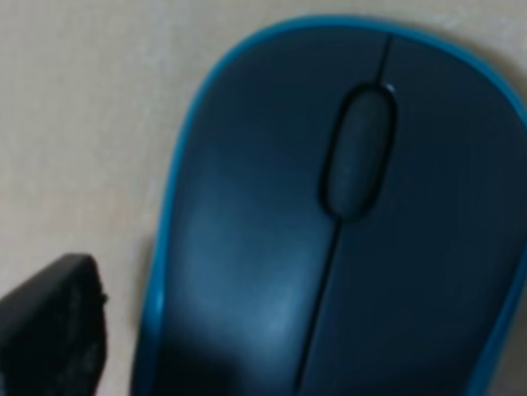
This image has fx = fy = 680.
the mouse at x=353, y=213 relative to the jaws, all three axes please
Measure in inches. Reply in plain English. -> 0.1 inches left, 0.8 inches up and 0.2 inches back, gripper frame.
